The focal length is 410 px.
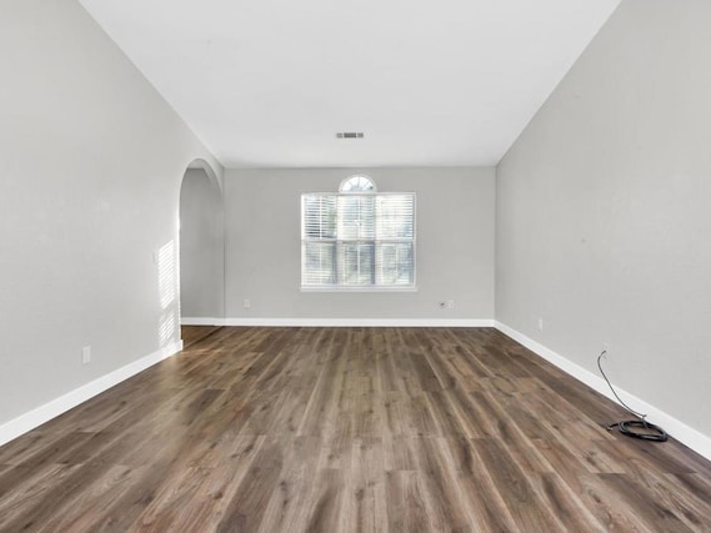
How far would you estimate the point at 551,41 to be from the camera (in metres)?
3.44

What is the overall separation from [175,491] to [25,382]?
145cm

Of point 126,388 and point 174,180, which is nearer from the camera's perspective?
point 126,388

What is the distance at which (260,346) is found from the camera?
15.9 ft

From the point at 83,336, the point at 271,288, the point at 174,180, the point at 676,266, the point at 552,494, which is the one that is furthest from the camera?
the point at 271,288

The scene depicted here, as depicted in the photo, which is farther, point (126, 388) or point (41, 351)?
point (126, 388)

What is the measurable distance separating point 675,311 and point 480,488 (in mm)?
1626

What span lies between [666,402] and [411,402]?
5.14 feet

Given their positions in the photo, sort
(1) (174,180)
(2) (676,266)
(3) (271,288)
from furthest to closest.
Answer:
(3) (271,288), (1) (174,180), (2) (676,266)

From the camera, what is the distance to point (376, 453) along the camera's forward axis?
2175mm

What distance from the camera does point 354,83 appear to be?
13.3 ft

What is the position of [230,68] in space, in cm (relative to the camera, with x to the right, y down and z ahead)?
(-118, -187, 382)

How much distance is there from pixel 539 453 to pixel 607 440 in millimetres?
509

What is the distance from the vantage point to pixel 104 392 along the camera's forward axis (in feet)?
10.5

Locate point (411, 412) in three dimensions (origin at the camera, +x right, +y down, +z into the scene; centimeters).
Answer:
(38, 99, 276)

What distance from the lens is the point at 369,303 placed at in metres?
6.30

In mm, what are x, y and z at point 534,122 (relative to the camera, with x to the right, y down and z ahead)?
(2022, -1627, 4609)

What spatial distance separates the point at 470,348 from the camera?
4.71 metres

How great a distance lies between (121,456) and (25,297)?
120 cm

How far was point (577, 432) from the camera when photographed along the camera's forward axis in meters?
2.46

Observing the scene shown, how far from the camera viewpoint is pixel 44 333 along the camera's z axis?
2672mm

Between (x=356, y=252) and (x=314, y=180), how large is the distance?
1302 mm

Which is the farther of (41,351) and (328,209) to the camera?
(328,209)
